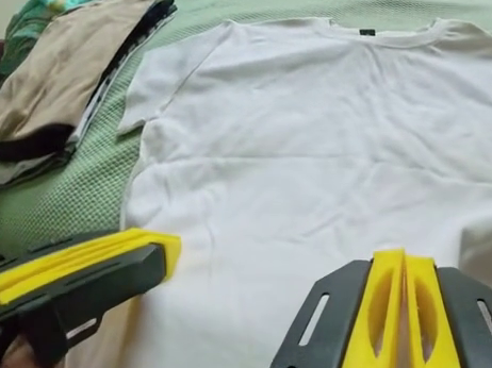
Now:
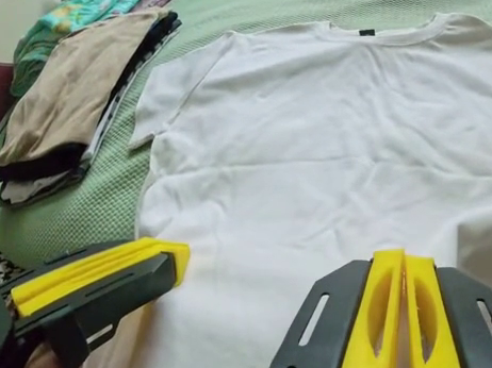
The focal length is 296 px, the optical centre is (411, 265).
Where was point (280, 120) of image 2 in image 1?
[278, 114]
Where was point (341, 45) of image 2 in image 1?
[341, 42]
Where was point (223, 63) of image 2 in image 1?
[219, 52]
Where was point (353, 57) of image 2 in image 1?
[352, 56]
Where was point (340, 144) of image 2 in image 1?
[339, 142]
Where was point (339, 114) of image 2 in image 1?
[338, 112]
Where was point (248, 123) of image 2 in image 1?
[244, 115]
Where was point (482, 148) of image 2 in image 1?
[479, 154]
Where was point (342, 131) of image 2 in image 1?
[341, 129]
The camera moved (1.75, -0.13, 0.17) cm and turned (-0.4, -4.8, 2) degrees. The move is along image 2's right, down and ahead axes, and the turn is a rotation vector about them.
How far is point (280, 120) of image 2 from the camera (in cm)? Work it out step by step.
In image 1: (278, 114)
Lens distortion: too large to triangulate
Depth by eye: about 27.6 cm
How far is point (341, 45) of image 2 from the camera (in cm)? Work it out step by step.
In image 1: (341, 42)
Lens distortion: too large to triangulate
Depth by eye: about 32.3 cm
